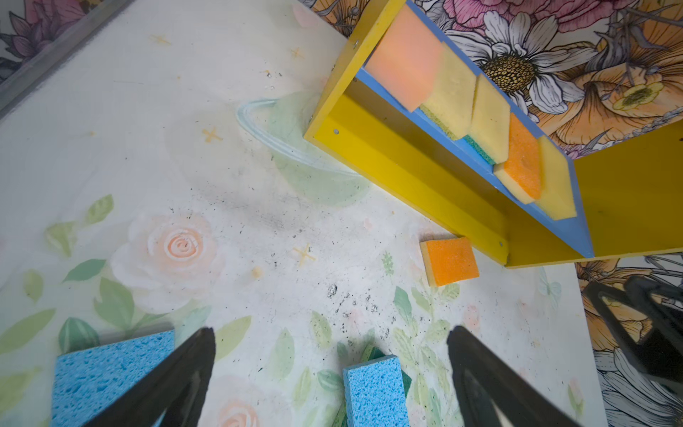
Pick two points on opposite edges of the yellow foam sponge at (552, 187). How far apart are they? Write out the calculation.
True size ≈ 12.3 cm
Edges: (543, 136), (558, 219)
Size in the image = √((558 − 543)² + (219 − 136)²) = 84 px
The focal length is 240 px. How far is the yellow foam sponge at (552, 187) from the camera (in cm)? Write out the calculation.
Depth = focal length × true size ÷ size in the image = 240 × 12.3 ÷ 84 = 35.1 cm
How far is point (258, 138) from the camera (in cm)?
33.5
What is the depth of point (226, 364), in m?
0.244
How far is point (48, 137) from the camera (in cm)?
23.1
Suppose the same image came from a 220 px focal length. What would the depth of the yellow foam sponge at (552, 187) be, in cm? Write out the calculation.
Depth = focal length × true size ÷ size in the image = 220 × 12.3 ÷ 84 = 32.2 cm
